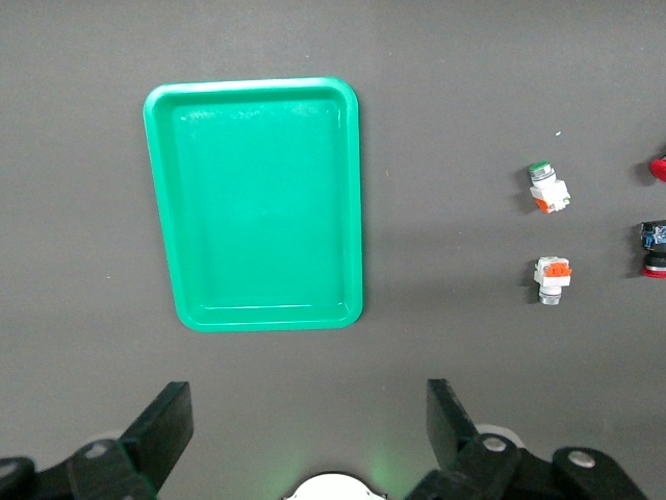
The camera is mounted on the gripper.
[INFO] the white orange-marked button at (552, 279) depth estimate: 21.6 in
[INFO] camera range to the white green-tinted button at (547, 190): 20.0 in
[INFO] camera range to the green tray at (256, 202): 21.6 in
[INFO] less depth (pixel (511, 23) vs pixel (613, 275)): pixel (511, 23)
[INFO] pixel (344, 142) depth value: 19.8 in
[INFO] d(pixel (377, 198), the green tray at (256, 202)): 6.4 in
